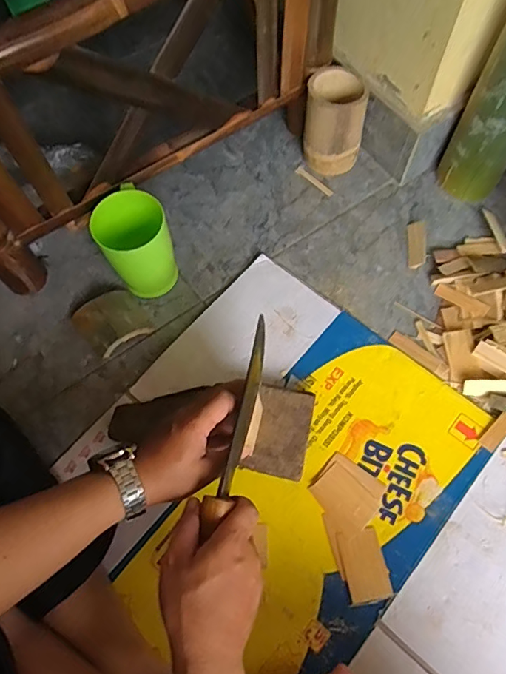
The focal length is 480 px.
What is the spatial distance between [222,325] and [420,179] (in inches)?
15.79

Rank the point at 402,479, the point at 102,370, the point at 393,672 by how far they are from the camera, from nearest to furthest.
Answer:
the point at 393,672, the point at 402,479, the point at 102,370

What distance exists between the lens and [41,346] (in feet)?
2.163

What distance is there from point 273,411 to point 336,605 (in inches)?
8.81

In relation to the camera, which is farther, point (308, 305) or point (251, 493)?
point (308, 305)

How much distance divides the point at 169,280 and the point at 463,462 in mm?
453

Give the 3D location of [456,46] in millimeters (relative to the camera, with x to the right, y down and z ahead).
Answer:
(248, -353, 592)

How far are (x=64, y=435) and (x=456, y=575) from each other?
0.500 m

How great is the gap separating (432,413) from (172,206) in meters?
0.486

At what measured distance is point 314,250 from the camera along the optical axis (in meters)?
0.714

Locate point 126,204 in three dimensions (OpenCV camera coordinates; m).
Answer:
(-0.155, -0.161, 0.587)

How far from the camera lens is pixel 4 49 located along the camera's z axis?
0.445 meters

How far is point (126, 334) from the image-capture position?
24.94 inches

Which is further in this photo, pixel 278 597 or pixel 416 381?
pixel 416 381

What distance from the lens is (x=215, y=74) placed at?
0.870 m

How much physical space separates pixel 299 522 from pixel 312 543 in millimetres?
26

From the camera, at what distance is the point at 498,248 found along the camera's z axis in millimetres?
699

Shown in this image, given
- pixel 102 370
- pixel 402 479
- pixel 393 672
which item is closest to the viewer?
pixel 393 672

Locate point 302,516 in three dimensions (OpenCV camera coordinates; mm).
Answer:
(59, 211, 555)

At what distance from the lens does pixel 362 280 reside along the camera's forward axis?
69.1 centimetres

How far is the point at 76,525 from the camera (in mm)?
395

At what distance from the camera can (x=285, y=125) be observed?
2.678 feet
